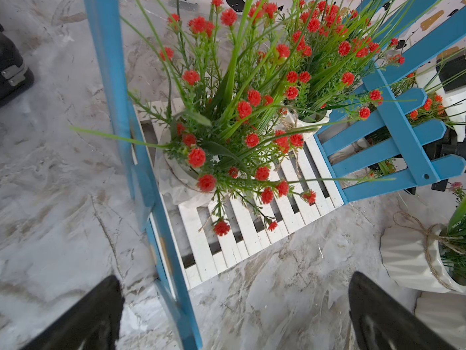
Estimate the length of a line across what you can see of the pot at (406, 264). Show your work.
Physical size ~ 7.3 cm
Opposite edges: (422, 290), (431, 240)
Size in pixels = sqrt((431 - 422)**2 + (290 - 240)**2) = 51 px
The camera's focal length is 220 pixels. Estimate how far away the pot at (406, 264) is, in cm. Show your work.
Distance from the camera = focal length * physical size / size in pixels = 220 * 7.3 / 51 = 31.5 cm
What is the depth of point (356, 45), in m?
0.189
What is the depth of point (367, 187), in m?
0.310
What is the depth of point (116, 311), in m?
0.086
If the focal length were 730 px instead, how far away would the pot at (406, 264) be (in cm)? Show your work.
Distance from the camera = focal length * physical size / size in pixels = 730 * 7.3 / 51 = 104.5 cm
